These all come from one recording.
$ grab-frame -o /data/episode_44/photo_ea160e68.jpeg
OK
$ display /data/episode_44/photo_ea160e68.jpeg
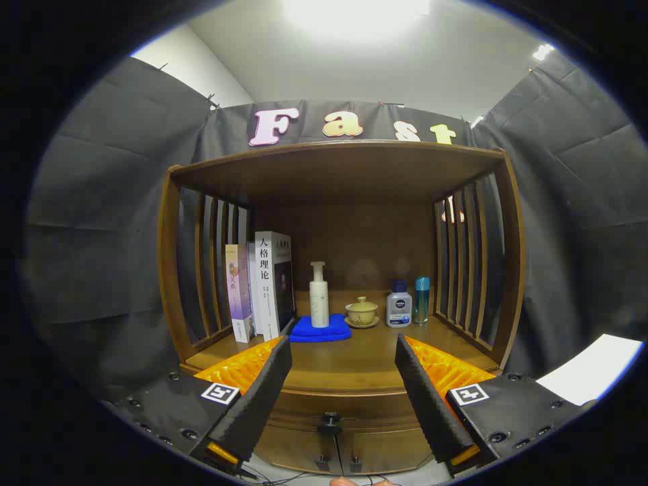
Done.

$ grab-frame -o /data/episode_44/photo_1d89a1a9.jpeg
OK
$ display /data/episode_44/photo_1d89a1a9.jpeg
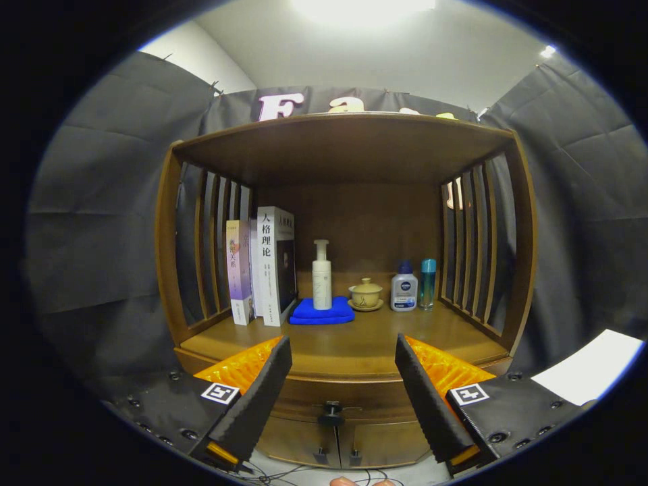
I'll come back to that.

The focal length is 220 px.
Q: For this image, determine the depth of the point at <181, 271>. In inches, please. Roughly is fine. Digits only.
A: 35
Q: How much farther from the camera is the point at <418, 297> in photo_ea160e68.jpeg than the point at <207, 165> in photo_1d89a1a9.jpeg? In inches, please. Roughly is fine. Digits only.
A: 4
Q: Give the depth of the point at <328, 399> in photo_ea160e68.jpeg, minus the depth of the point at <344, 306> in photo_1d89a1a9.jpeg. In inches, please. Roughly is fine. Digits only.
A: -9
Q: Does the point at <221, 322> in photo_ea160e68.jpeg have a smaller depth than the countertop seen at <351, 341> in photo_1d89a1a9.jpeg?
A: No.
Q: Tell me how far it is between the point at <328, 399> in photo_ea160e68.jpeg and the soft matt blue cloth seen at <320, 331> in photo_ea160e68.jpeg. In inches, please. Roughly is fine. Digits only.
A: 8
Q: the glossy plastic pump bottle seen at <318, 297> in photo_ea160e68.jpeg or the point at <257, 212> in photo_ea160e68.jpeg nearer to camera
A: glossy plastic pump bottle seen at <318, 297> in photo_ea160e68.jpeg
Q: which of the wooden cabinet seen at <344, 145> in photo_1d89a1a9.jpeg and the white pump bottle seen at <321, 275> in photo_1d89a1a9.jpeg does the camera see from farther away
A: white pump bottle
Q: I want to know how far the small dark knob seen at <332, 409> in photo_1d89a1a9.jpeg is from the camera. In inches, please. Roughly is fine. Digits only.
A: 9
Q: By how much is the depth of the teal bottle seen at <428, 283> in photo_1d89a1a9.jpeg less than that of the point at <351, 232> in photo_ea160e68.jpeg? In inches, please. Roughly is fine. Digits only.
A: 5
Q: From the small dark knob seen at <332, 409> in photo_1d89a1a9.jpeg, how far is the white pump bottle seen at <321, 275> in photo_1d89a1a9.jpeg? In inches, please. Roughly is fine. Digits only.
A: 12
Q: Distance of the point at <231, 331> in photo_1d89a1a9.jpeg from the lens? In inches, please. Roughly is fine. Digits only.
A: 14
